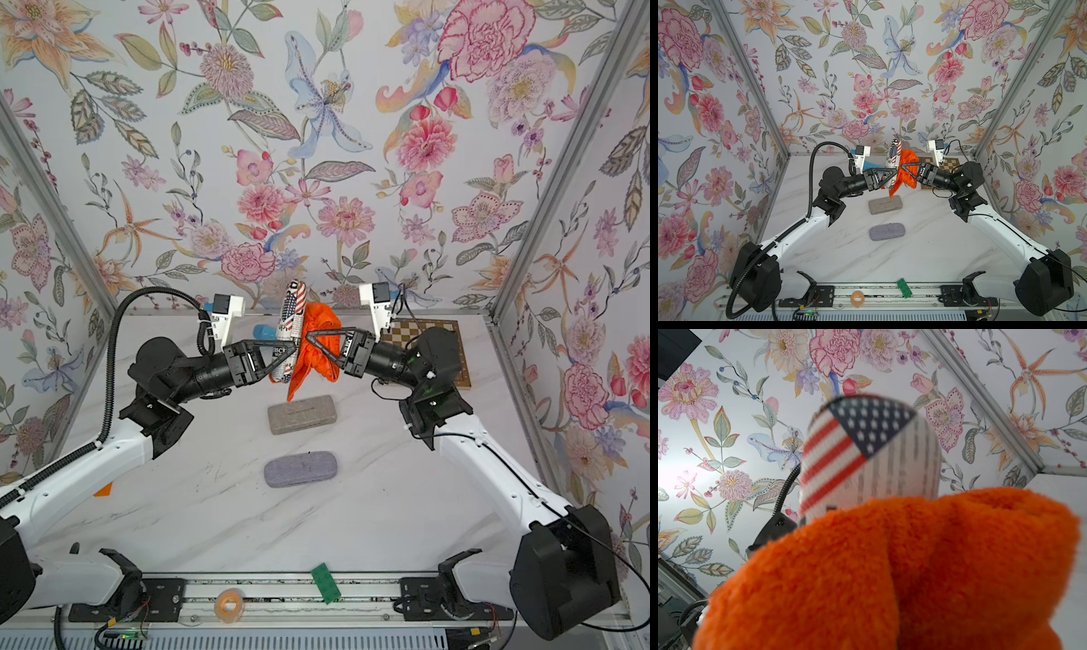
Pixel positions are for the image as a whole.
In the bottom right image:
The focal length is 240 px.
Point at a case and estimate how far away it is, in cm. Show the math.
Position in the image: (868, 453)
Edges: (800, 466), (936, 437)
Size in pixels = sqrt((936 - 800)^2 + (466 - 437)^2) = 139 px
Real size: about 5.4 cm
Distance from the camera = focal length * real size / size in pixels = 240 * 5.4 / 139 = 9.3 cm
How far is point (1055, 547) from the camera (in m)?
0.07
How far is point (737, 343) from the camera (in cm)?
68.3
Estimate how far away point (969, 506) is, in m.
0.08
